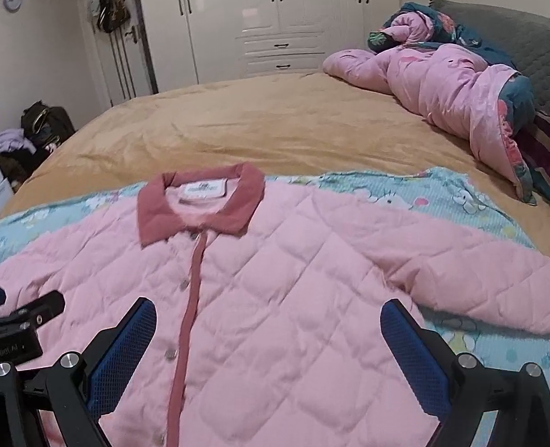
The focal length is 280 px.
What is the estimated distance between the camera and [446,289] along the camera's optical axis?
0.872 ft

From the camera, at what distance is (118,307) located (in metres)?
0.31

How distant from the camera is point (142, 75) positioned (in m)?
2.35

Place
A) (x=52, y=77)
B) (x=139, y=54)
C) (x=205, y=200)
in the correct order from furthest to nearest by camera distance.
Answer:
(x=139, y=54), (x=52, y=77), (x=205, y=200)

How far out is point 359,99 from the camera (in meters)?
1.02

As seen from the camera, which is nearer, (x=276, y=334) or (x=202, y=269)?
(x=276, y=334)

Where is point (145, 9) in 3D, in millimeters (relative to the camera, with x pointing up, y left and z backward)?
(1900, 1130, -1697)

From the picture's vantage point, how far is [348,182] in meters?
0.51

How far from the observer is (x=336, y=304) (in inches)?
11.53

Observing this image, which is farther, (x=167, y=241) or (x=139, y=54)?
(x=139, y=54)

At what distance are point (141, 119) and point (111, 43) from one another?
7.273ft

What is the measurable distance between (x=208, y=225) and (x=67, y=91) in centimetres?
292.4

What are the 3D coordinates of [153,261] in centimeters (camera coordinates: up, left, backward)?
(-5.5, 17.5, -37.3)

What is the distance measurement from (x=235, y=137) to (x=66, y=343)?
646mm

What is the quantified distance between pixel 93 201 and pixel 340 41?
2454 millimetres

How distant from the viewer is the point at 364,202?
1.363ft

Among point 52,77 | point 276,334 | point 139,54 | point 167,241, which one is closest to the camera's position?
point 276,334

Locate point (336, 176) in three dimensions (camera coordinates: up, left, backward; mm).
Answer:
(91, -120, -523)

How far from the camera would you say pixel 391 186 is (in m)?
0.50

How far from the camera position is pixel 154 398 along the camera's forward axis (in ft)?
0.71

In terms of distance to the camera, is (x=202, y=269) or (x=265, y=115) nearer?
(x=202, y=269)

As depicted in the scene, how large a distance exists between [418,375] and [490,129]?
0.63 metres

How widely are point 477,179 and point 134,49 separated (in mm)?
3032
